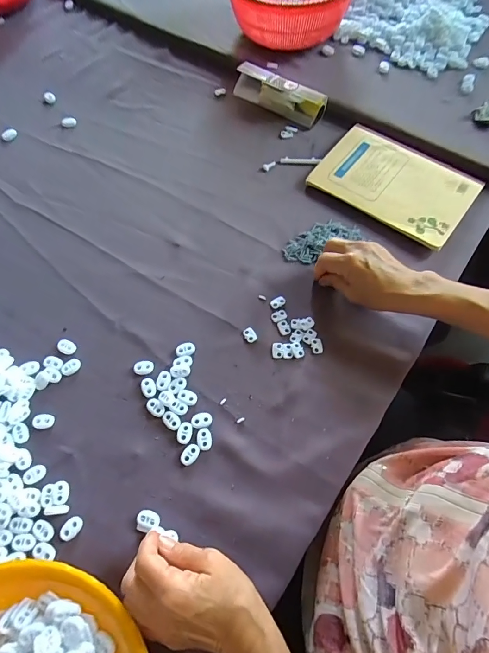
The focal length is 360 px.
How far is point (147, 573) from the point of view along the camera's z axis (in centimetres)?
28.2

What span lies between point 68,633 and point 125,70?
81.2 centimetres

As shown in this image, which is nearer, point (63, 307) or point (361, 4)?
point (63, 307)

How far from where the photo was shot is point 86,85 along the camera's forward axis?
0.683 metres

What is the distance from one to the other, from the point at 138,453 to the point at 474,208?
54.6 cm

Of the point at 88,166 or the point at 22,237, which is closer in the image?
the point at 22,237

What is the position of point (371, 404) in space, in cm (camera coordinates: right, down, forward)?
(14.1, 8.9, 39.8)

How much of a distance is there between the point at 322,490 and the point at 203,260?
0.317 m

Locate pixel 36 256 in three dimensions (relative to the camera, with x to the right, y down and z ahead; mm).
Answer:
(-286, -93, 510)

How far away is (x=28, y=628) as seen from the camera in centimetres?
29.8

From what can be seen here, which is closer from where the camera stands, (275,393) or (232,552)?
(232,552)

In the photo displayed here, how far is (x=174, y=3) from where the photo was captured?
0.782 meters

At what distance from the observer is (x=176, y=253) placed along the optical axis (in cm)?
50.0

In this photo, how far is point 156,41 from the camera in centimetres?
72.0

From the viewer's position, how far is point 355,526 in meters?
0.332

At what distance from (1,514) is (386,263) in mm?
477

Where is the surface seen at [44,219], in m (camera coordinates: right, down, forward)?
(-0.290, -0.152, 0.539)

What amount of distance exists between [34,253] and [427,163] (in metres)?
0.582

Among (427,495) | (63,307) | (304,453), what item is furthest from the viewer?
(63,307)

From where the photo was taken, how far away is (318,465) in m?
0.367

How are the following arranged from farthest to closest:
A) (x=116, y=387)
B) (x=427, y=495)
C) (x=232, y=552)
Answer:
(x=116, y=387) → (x=232, y=552) → (x=427, y=495)

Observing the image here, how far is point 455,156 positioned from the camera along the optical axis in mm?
544

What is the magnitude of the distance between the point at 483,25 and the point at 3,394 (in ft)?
3.193
